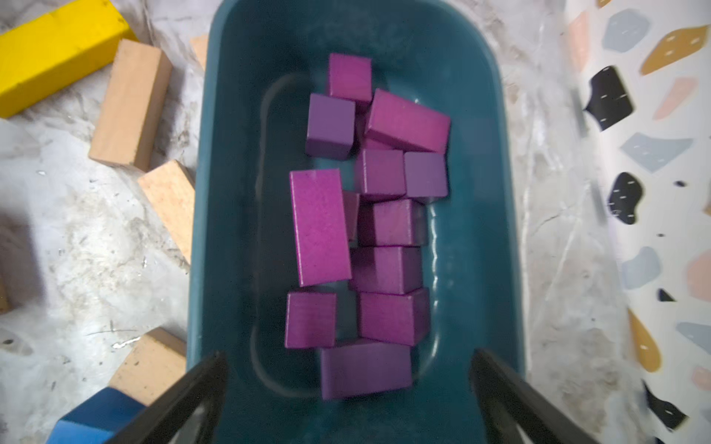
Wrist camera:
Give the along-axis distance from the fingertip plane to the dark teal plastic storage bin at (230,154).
In the gripper's forward direction, the gap from the tips to the dark teal plastic storage bin at (230,154) measures 0.073m.
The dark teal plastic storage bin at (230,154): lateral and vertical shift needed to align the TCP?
In the plane at right angles to the fingers, the tool must move to align with the dark teal plastic storage bin at (230,154) by 0.066m left and 0.058m up.
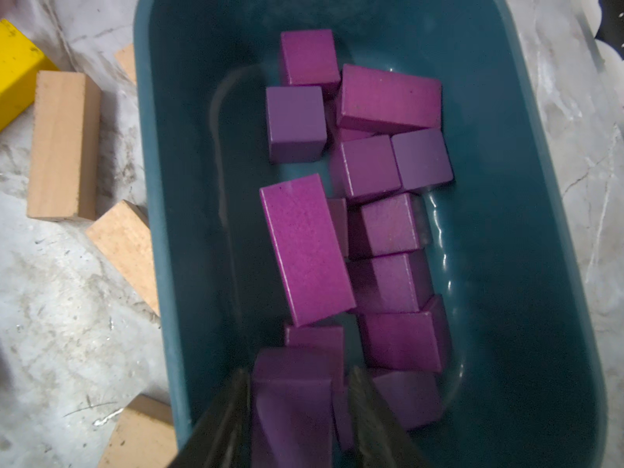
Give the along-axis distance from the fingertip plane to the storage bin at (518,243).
In the gripper's forward direction, the gap from the tips to the storage bin at (518,243) measures 0.053m.
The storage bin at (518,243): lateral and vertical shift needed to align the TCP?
In the plane at right angles to the fingers, the tool must move to align with the storage bin at (518,243) by 0.108m right and 0.025m up.
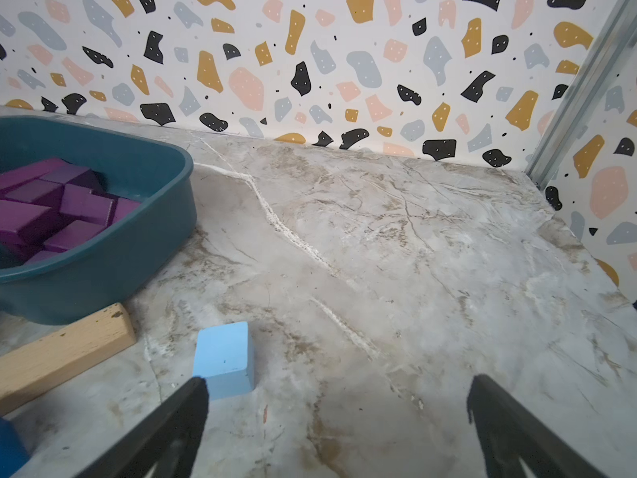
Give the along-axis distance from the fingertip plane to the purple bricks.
In the gripper's forward direction, the gap from the tips to the purple bricks measures 0.129m.
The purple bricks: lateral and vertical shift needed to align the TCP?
In the plane at right angles to the fingers, the tool must move to align with the purple bricks by 0.237m left and 0.012m up.
